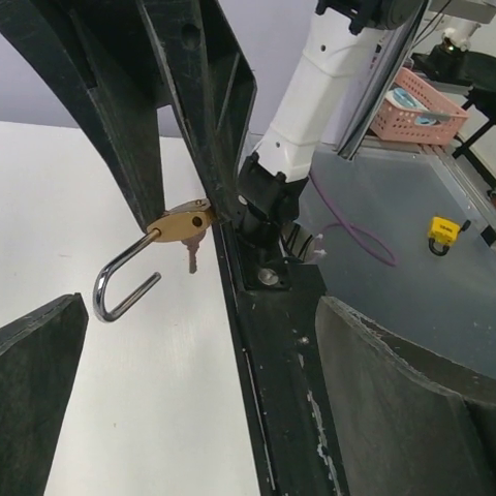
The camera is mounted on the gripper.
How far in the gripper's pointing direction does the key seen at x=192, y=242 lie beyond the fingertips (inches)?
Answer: 2.2
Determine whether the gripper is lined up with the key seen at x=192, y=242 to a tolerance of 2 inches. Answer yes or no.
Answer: yes
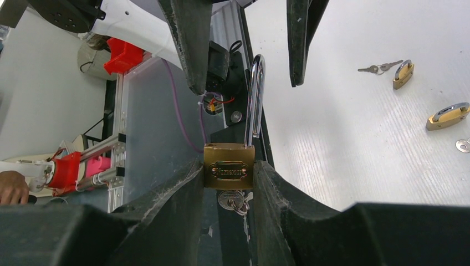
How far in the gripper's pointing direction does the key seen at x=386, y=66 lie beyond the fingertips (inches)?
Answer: 11.2
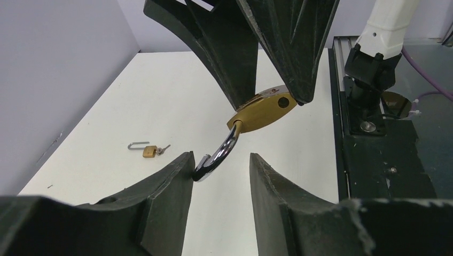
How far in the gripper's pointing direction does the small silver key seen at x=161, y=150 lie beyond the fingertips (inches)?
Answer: 8.8
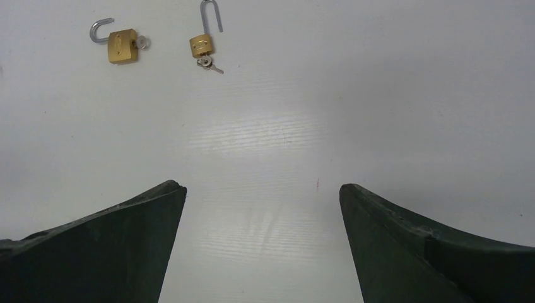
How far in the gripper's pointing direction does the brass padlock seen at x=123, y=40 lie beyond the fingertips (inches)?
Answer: 11.7
